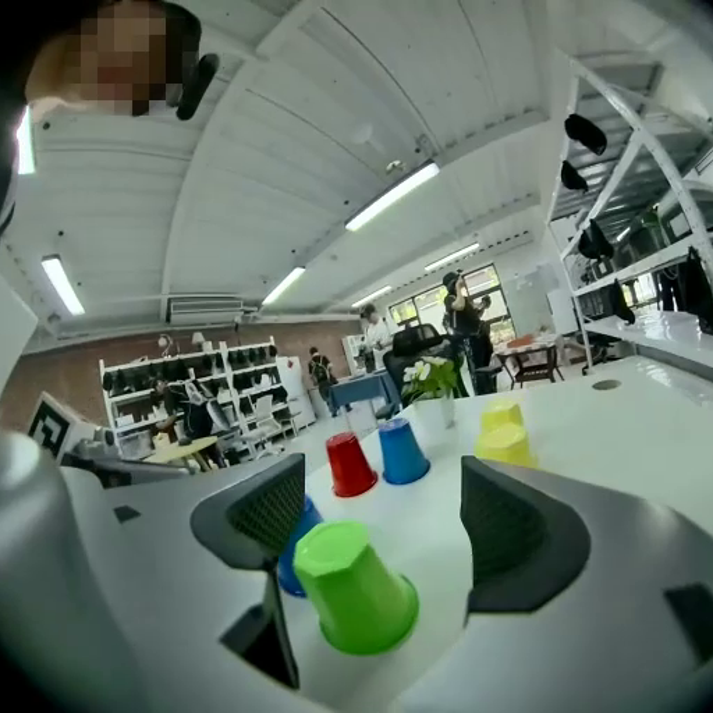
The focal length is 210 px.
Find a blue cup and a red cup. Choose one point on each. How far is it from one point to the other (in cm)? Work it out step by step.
Blue cup: pixel (401, 454), depth ≈ 26.5 cm
Red cup: pixel (353, 474), depth ≈ 27.0 cm
Offset in the image plane ≈ 7.4 cm
Depth offset = 27.0 - 26.5 = 0.5 cm
Distance = sqrt(offset in the image plane^2 + depth offset^2) = sqrt(7.4^2 + 0.5^2) = 7.4 cm
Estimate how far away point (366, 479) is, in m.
0.27
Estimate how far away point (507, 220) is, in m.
3.34
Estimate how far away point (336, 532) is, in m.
0.10
